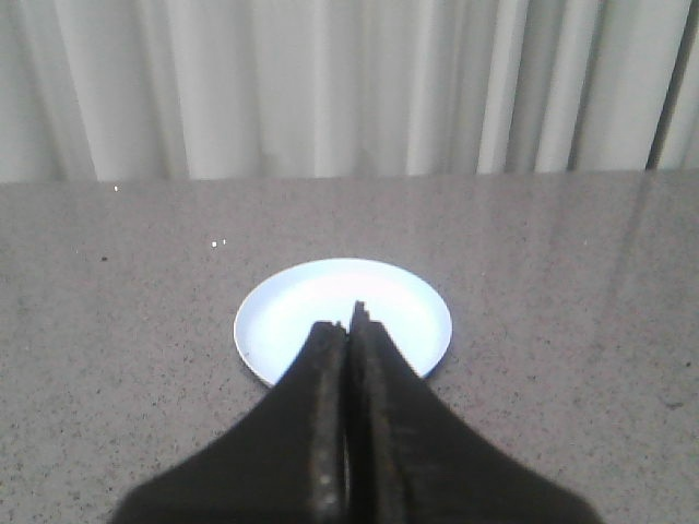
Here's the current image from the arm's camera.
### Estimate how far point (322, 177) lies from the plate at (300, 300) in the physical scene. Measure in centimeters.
29.1 cm.

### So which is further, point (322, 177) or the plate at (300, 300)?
Point (322, 177).

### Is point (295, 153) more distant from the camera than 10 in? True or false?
True.

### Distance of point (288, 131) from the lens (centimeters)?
74.9 cm.

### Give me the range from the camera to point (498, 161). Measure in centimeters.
77.1 cm.

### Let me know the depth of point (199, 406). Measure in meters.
0.403 m.

